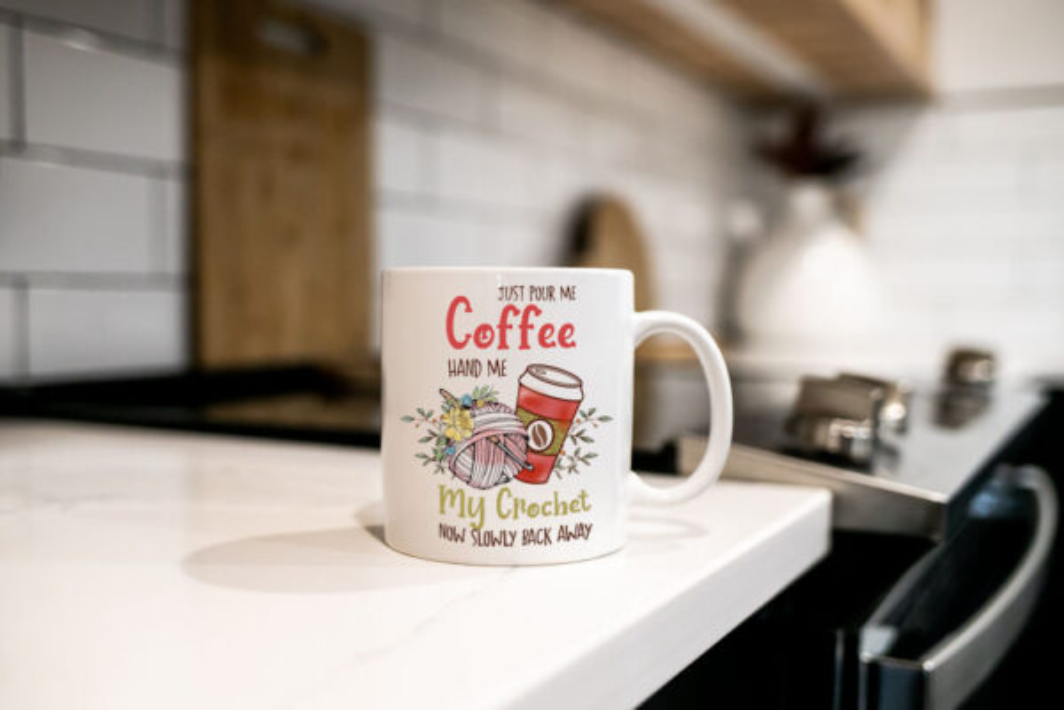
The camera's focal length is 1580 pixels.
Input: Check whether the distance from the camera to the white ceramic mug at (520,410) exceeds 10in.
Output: Yep
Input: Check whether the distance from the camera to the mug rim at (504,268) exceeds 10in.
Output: Yep
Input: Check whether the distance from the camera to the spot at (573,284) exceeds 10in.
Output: Yep
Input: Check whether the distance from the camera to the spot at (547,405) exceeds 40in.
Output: Nope
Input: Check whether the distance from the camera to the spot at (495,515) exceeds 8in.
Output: Yep
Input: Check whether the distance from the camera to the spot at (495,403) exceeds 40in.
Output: Nope
